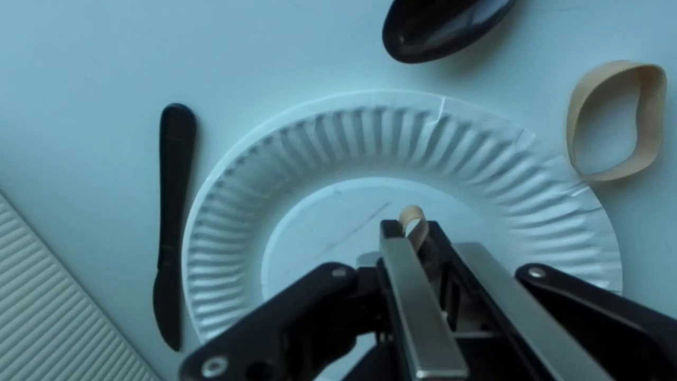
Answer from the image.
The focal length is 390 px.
(1) What distance is point (78, 320) from the camera at? [cm] Answer in a sentence.
Solution: The depth of point (78, 320) is 28 cm.
(2) In this picture, how far from the camera is point (236, 178)? [cm] Answer in a sentence.
Solution: Looking through the camera, point (236, 178) is about 20 cm away.
(3) does point (442, 316) sit closer to the lens than point (201, 65) does
Solution: Yes.
(4) Estimate the distance from the camera to point (631, 194). [cm] Answer in a sentence.
Solution: From the lens, point (631, 194) is about 17 cm away.
(5) How far away from the viewer does point (424, 176) sit? [cm] Answer in a sentence.
Solution: From where the picture was taken, point (424, 176) is about 19 cm away.
(6) Point (23, 144) is how far from the camera? [cm] Answer in a sentence.
Solution: In camera coordinates, point (23, 144) has a depth of 24 cm.
(7) how far is point (78, 320) from point (631, 194) in real life
[cm] Answer in a sentence.
Solution: The distance of point (631, 194) from point (78, 320) is about 35 cm.
